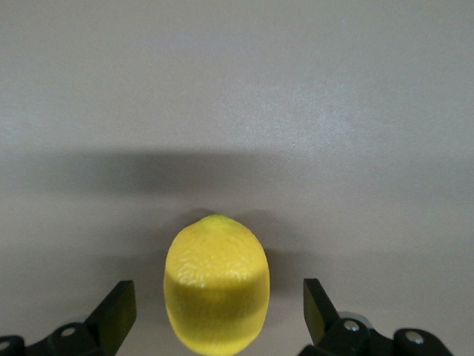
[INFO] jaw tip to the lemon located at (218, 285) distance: 0.5cm
